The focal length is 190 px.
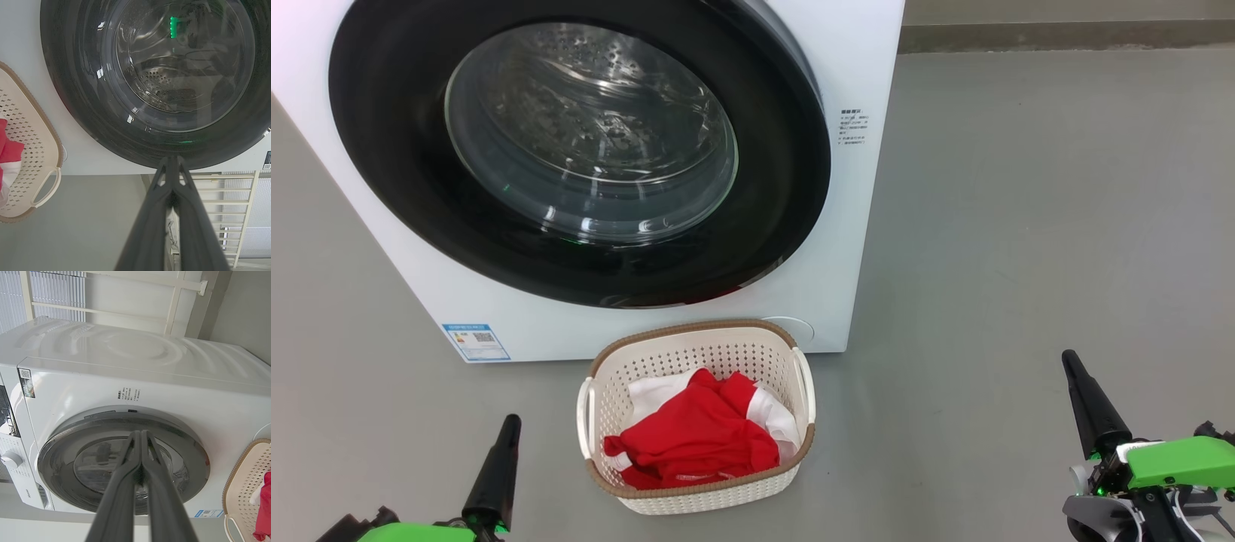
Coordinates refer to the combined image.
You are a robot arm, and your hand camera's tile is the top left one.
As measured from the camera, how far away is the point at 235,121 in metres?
0.362

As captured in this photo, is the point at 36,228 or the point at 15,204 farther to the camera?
the point at 36,228

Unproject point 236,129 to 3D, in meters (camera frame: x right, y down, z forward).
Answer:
(0.219, -0.012, 0.367)

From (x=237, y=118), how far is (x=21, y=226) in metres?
0.647

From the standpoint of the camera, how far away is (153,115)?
1.491 ft

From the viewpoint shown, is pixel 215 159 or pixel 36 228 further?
pixel 36 228

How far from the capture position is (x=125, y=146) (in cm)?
44.8

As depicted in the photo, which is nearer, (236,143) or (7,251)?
(236,143)

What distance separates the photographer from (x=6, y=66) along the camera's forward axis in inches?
15.52

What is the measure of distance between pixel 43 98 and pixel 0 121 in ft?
0.338

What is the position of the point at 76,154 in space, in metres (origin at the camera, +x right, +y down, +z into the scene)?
(-0.158, 0.052, 0.543)

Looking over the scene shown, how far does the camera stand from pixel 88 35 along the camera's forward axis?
0.349m

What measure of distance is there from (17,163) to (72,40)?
0.317 meters

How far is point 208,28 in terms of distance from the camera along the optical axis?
0.320m

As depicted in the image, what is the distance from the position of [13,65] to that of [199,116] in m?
0.418

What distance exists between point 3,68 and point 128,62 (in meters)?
0.238

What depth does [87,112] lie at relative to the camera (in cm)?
41.5

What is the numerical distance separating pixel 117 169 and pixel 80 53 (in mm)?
313

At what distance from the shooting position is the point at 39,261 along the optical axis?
62.8 centimetres

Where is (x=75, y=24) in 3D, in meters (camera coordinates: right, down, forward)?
(-0.103, -0.192, 0.334)

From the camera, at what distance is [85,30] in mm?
342
